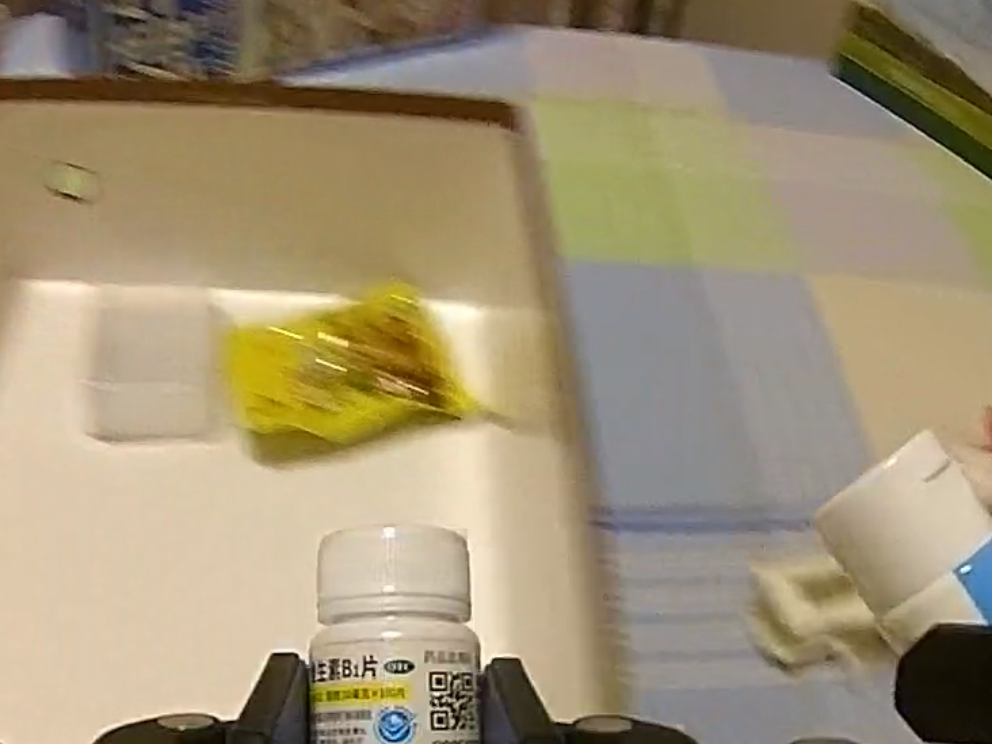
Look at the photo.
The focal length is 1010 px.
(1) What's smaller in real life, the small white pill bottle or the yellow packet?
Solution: the small white pill bottle
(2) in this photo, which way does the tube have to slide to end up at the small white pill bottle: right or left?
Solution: left
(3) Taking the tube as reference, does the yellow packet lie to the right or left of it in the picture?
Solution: left
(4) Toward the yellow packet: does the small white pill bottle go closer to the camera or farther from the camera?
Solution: farther
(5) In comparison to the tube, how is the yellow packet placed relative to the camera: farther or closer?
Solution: farther
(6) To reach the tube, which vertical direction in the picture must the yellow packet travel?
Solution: down
